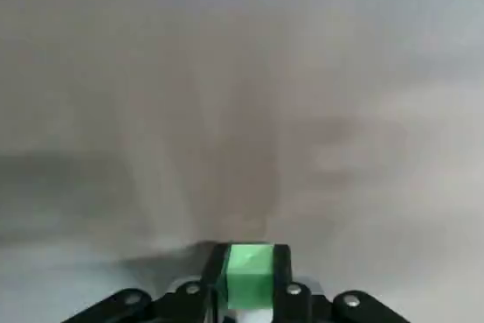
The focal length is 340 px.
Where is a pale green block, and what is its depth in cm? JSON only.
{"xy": [249, 270], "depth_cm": 13.2}
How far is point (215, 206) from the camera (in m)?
0.16
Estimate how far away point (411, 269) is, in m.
0.18
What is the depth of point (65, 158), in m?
0.14
